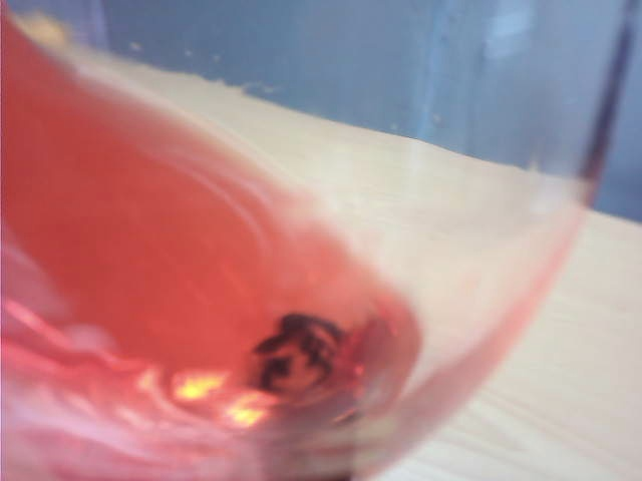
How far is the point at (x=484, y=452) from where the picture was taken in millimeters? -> 264 mm.
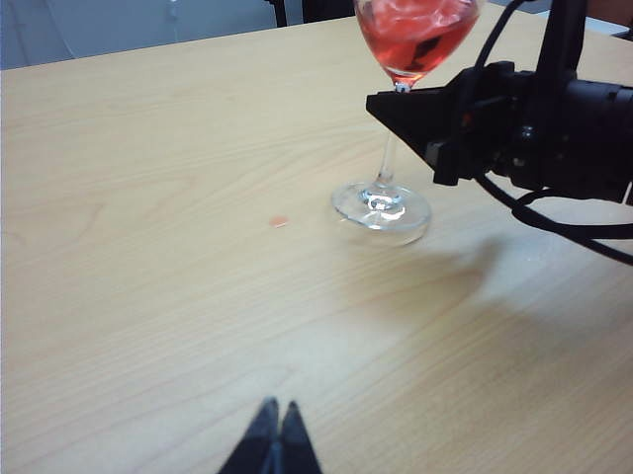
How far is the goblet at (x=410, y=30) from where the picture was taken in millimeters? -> 244 mm.
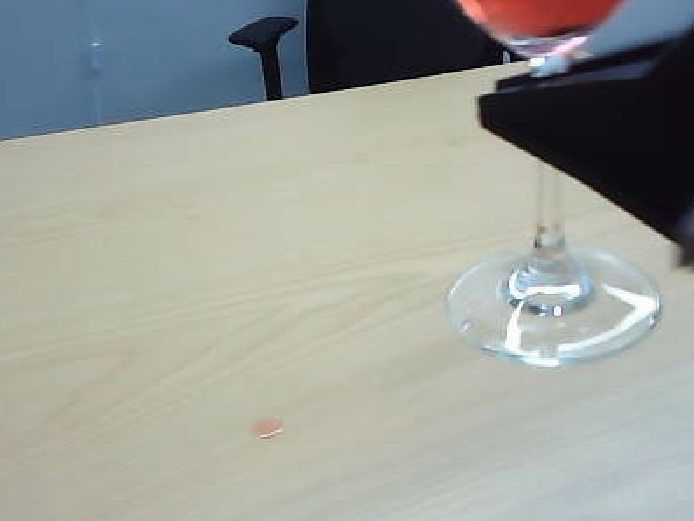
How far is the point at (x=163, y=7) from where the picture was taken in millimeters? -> 1848 mm.
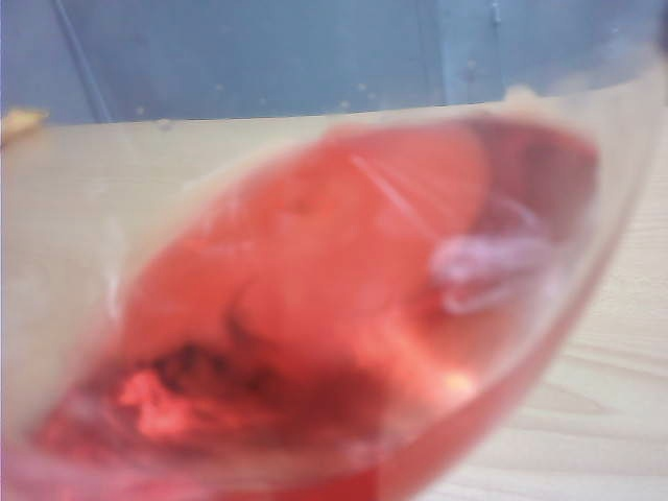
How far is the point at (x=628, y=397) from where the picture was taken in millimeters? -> 183 mm.
